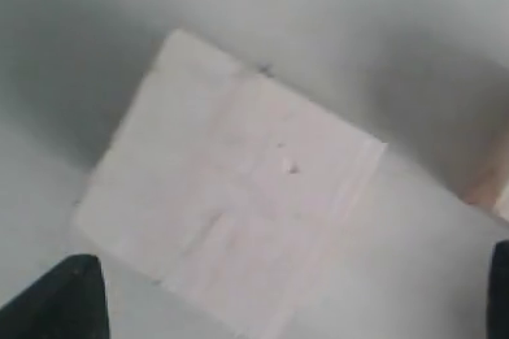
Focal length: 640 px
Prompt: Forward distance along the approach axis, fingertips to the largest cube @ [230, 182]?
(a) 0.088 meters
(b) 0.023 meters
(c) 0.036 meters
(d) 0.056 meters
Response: a

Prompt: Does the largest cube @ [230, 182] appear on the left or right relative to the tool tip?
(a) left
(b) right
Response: a

